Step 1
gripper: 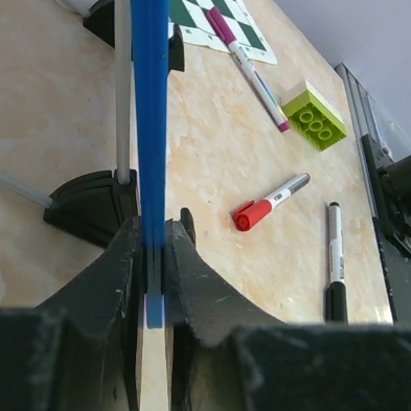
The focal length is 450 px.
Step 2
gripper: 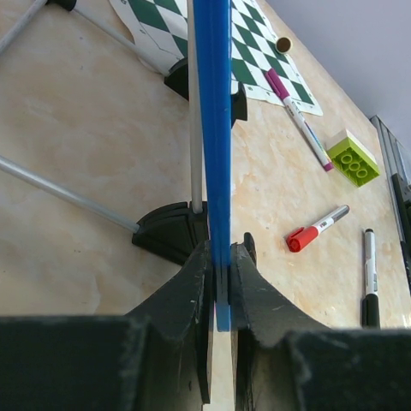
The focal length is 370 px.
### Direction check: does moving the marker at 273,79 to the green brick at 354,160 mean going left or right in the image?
Right.

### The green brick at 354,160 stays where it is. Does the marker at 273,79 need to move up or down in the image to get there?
Down.

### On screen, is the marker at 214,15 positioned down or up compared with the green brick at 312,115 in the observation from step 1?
Up.

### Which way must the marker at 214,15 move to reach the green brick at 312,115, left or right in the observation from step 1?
Right.

